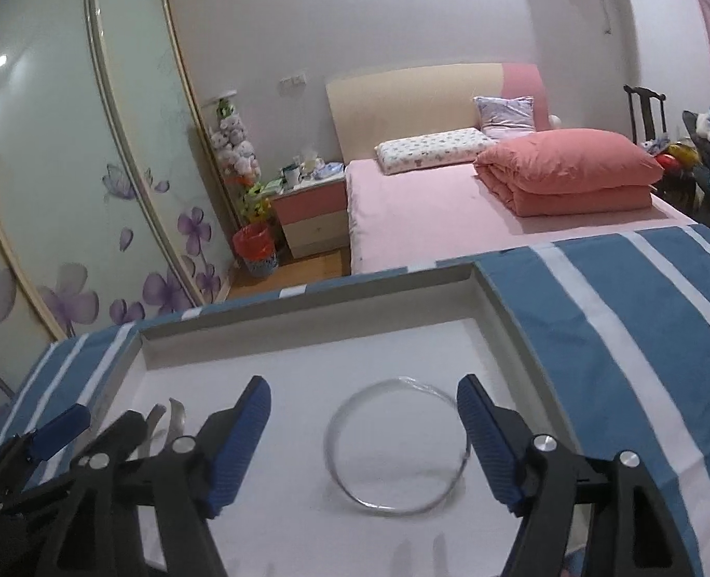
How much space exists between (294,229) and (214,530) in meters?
1.930

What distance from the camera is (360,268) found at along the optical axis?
0.960 metres

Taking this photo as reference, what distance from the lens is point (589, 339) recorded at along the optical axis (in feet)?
0.598

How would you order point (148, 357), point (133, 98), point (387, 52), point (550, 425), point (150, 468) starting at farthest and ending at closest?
point (387, 52) > point (133, 98) > point (148, 357) > point (550, 425) > point (150, 468)

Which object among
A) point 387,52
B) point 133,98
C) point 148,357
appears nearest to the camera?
point 148,357

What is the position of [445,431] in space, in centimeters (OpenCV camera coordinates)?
(5.1, 8.1, 16.2)

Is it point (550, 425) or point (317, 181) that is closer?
point (550, 425)

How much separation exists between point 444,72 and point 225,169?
1565 mm

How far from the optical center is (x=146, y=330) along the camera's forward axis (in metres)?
0.273

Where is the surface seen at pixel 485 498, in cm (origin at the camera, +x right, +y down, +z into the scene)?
(6.4, 10.3, 12.3)

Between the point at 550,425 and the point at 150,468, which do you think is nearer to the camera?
the point at 150,468

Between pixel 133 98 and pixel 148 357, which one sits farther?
pixel 133 98

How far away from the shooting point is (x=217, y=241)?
195.6 cm

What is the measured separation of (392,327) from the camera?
24.2 cm

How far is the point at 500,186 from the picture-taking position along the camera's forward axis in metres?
1.134

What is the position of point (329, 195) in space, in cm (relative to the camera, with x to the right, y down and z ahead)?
(-15.0, -55.1, 183.2)

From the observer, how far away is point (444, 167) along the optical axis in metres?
1.559

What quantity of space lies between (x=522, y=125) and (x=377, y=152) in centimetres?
99.0

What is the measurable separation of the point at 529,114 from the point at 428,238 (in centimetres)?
151.8

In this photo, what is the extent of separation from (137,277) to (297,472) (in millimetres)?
1405

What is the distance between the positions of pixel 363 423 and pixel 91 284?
124.4cm

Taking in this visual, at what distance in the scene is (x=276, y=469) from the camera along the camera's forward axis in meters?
0.164

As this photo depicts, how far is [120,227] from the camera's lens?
3.627 ft
